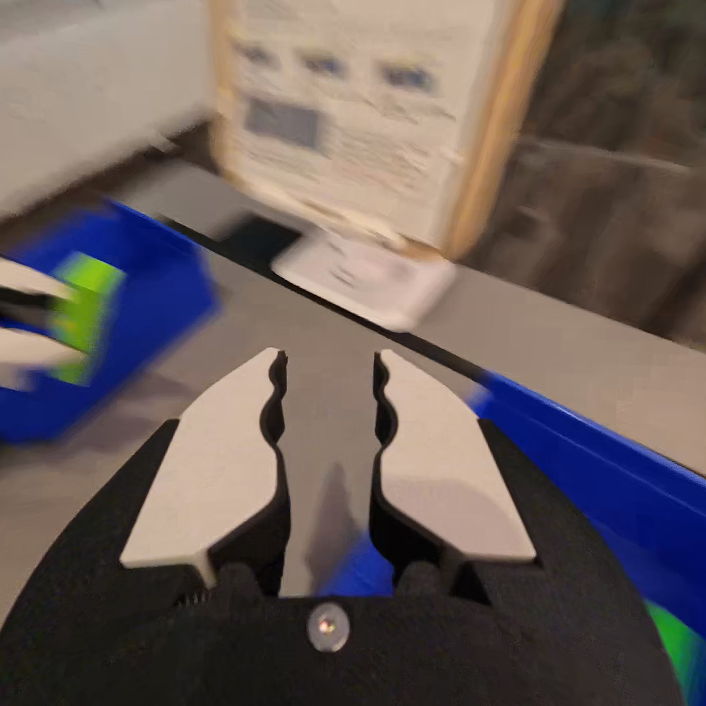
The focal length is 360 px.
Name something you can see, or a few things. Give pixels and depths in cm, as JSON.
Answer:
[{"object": "blue bin wall", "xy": [626, 480], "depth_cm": 28.0}]

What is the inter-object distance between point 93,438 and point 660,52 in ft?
15.700

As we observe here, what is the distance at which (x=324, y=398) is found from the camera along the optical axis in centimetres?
42.1

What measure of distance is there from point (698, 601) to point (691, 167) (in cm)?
267.3

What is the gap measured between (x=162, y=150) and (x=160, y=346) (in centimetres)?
294.4

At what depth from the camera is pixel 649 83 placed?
114.91 inches

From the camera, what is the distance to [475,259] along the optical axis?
1.715 m

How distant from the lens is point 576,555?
0.209 ft

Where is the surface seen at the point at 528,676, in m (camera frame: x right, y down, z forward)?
(0.022, 0.041, 0.045)

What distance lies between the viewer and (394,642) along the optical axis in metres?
0.047

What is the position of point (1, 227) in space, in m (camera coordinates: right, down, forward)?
(-2.170, -0.754, 2.143)

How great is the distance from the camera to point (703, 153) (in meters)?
2.216

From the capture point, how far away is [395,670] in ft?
0.144

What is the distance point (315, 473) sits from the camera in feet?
1.190

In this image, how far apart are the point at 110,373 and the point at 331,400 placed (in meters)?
0.265

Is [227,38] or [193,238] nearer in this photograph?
[227,38]

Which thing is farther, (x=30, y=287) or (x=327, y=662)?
(x=30, y=287)
